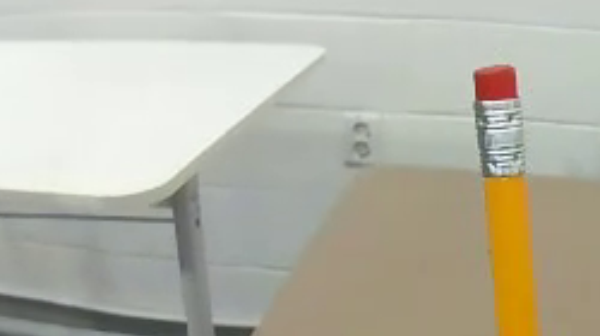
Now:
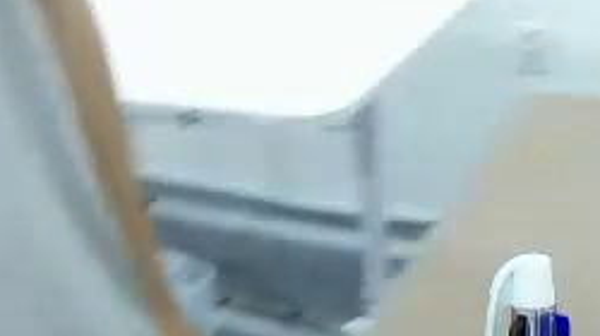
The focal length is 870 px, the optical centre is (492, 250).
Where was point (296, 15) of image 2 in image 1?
[108, 95]
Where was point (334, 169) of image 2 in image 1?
[151, 272]
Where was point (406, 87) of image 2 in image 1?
[229, 186]
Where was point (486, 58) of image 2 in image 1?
[311, 152]
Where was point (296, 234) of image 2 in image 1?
out of view
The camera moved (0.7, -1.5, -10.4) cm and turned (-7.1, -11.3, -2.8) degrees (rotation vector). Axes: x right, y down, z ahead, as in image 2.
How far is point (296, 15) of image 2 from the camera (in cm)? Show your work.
Same point in image 1: (108, 95)
Lens distortion: too large to triangulate
Estimated depth ≈ 112.9 cm
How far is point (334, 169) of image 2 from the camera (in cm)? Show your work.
Same point in image 1: (151, 272)
Lens distortion: too large to triangulate
Estimated depth ≈ 226.2 cm
